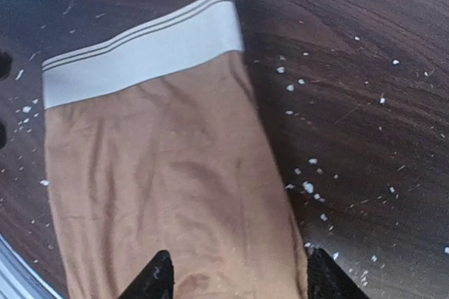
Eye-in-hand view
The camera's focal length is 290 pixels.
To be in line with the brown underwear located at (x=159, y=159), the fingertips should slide forty-eight millimetres to the left.
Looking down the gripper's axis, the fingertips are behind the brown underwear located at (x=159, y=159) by eighty-one millimetres.
